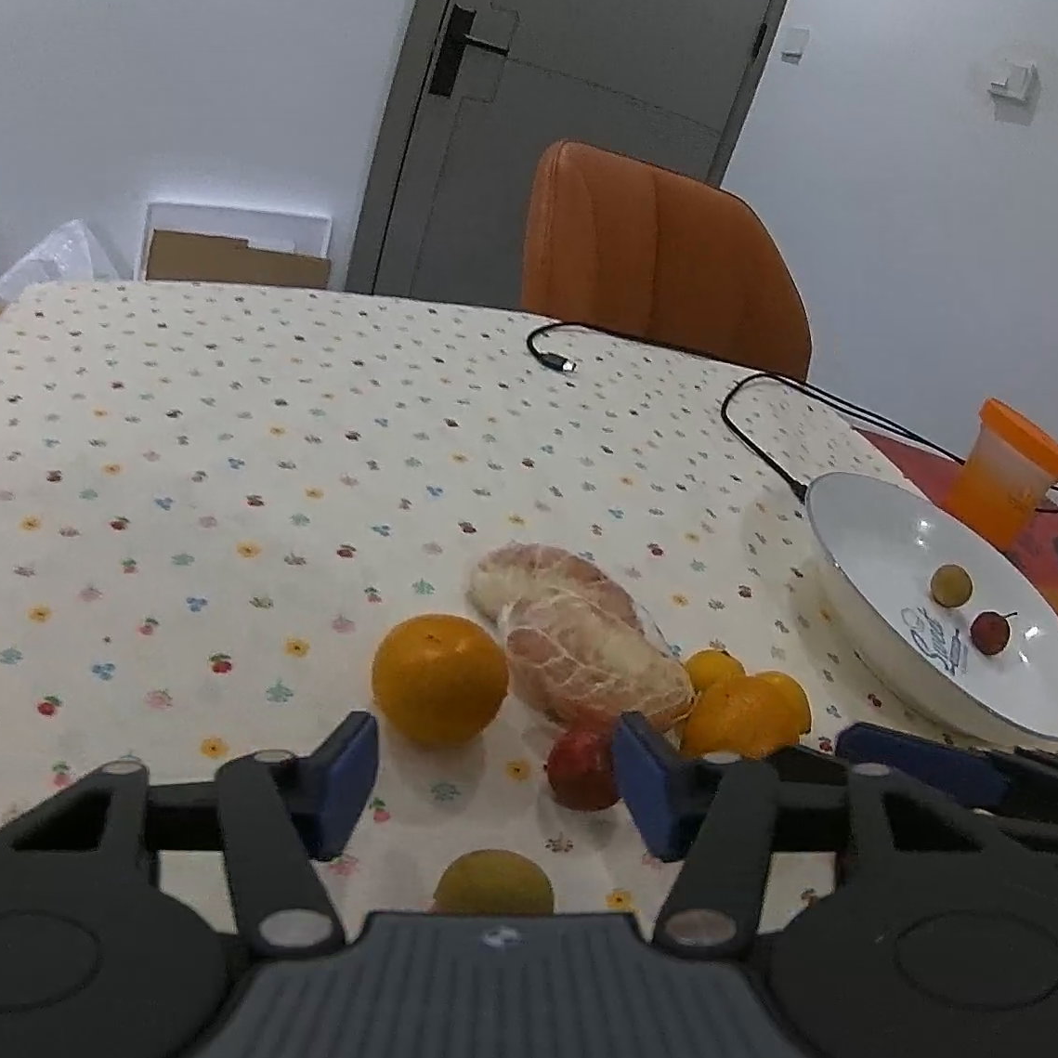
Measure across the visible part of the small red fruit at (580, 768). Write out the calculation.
Physical size: about 2.7 cm
Edges: (579, 720), (582, 811)
Apparent size = sqrt((582 - 579)^2 + (811 - 720)^2) = 91 px
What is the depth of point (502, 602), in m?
0.25
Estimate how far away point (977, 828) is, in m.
0.07
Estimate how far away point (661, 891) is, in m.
0.18
